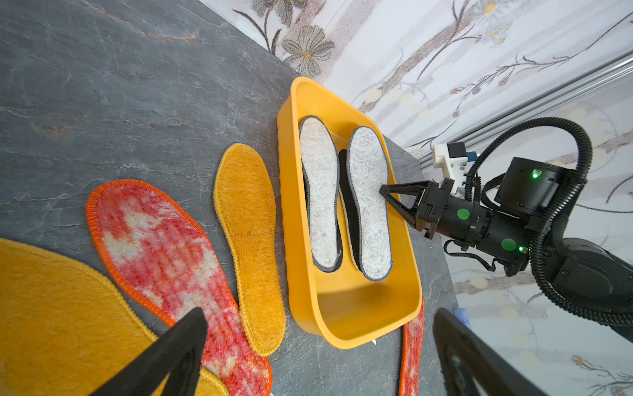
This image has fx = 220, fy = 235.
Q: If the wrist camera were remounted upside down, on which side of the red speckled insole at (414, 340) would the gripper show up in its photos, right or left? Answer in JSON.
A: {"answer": "right"}
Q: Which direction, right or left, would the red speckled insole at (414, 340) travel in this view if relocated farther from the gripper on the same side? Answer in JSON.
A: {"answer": "right"}
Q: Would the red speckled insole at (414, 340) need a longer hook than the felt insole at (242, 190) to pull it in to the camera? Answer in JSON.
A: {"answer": "yes"}
